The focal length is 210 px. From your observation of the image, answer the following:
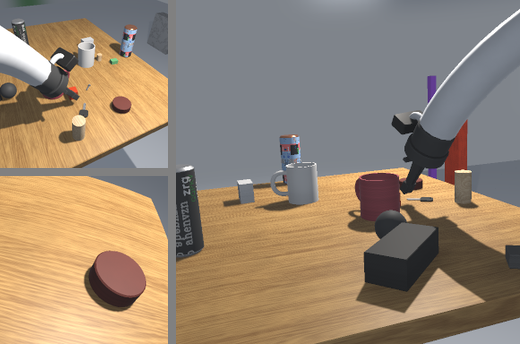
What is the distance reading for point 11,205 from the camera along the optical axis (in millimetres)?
267

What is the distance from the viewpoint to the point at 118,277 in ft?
0.672

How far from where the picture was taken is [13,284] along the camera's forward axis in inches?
7.26

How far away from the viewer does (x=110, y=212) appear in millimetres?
325

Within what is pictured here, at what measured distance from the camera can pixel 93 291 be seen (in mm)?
209
